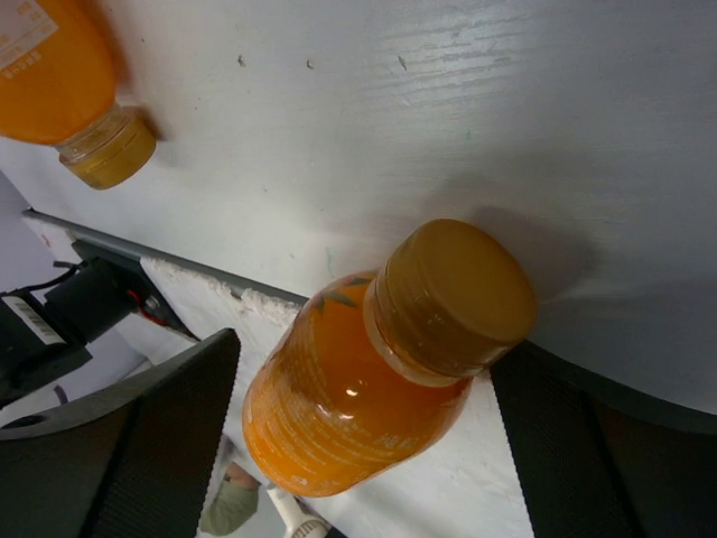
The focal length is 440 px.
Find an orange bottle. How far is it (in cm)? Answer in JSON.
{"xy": [364, 383], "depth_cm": 11.9}
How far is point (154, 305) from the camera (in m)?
0.411
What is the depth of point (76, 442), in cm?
6.6
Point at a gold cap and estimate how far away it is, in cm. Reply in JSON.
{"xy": [456, 303], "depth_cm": 10.1}
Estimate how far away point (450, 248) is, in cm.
10.9
